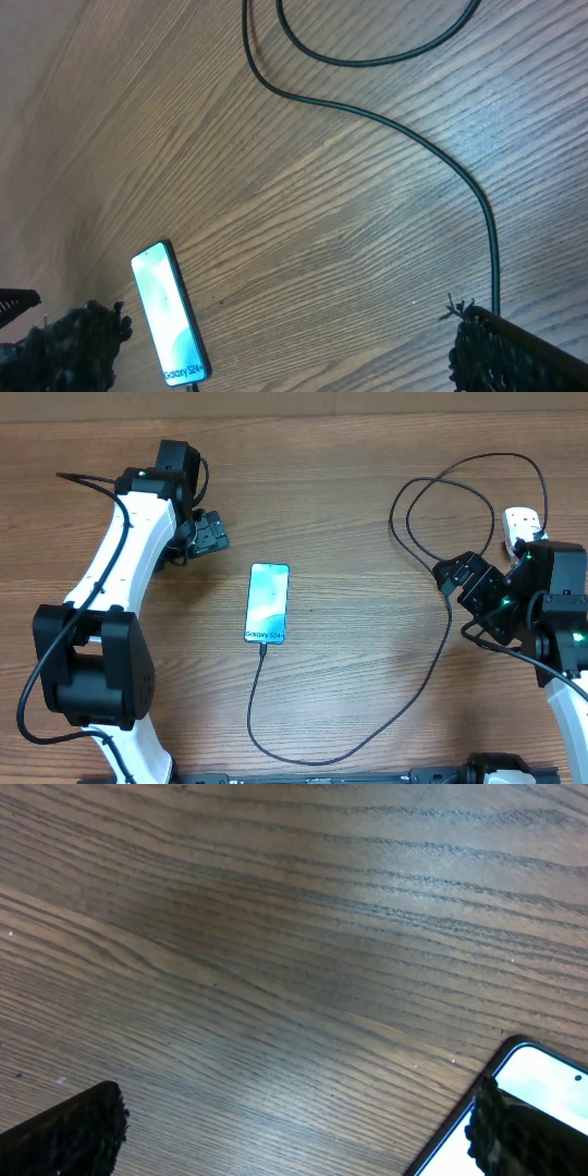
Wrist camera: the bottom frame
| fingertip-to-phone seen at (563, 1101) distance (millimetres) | 163 |
